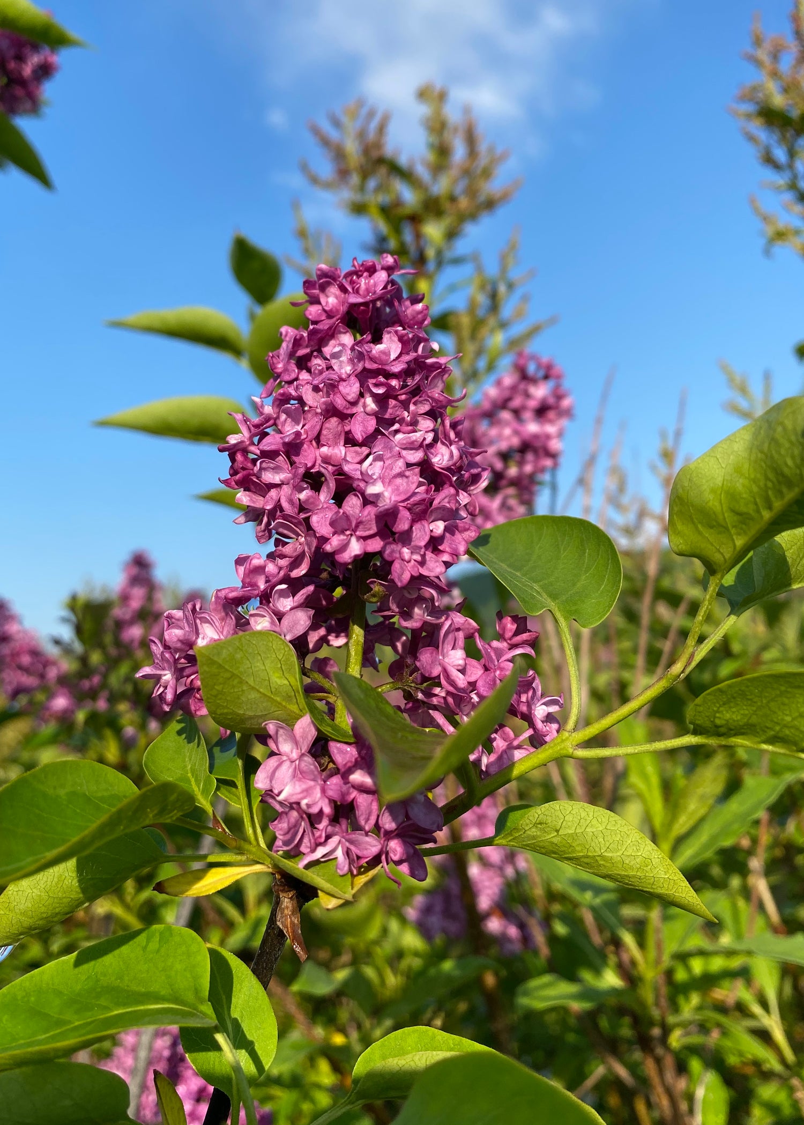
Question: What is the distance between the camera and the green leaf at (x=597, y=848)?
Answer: approximately 26.7 cm

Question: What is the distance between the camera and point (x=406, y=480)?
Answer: approximately 28.9 cm

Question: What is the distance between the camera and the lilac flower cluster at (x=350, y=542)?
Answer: approximately 28.7 cm

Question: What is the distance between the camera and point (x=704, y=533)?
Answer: approximately 28.7 cm

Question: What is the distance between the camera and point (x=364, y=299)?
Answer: approximately 32.1 cm

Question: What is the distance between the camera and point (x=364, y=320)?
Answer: approximately 32.9 cm

